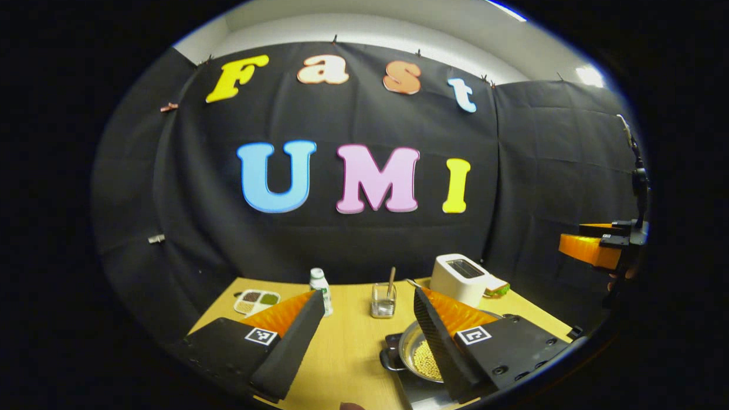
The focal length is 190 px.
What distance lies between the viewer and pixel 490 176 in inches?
34.58

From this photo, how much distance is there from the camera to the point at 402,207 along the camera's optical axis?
0.786 m

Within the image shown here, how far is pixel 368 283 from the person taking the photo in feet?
2.671

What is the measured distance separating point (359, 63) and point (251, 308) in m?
1.240

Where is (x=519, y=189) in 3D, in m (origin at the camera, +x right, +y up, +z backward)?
(0.870, 0.103, -0.789)

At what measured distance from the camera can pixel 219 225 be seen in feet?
2.068

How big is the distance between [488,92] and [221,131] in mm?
1525

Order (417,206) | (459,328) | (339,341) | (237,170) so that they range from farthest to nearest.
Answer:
(417,206), (237,170), (339,341), (459,328)

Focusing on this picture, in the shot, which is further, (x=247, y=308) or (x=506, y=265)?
(x=506, y=265)

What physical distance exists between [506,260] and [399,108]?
108.7 centimetres

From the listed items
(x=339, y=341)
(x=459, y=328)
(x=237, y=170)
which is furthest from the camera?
(x=237, y=170)

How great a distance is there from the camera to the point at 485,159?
0.857 meters

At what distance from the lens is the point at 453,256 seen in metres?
0.621

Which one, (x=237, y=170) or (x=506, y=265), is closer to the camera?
(x=237, y=170)

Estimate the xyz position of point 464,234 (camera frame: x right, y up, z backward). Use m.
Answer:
(0.530, -0.177, -0.889)

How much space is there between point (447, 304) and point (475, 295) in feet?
1.610

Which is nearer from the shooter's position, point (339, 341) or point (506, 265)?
point (339, 341)

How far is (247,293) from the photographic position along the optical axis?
1.762 ft

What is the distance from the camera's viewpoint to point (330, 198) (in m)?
0.728

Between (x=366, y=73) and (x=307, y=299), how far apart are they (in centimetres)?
95.5

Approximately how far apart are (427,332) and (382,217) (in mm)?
691

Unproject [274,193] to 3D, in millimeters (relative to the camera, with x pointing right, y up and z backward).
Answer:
(-353, 50, -679)

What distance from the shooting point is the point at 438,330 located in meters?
0.073
